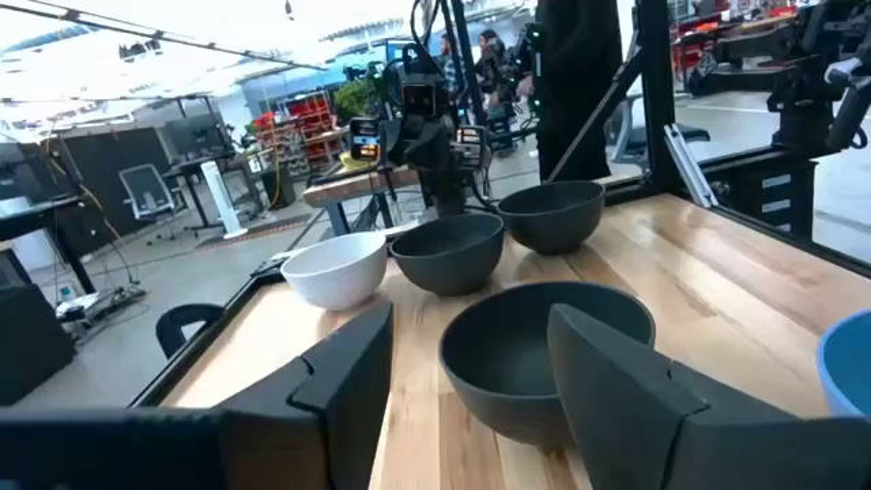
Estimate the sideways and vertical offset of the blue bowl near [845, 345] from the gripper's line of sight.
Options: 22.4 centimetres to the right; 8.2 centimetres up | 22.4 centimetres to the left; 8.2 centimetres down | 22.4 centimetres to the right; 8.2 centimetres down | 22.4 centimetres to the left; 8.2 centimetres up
22.4 centimetres to the right; 8.2 centimetres down
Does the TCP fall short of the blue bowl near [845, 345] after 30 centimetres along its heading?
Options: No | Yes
No
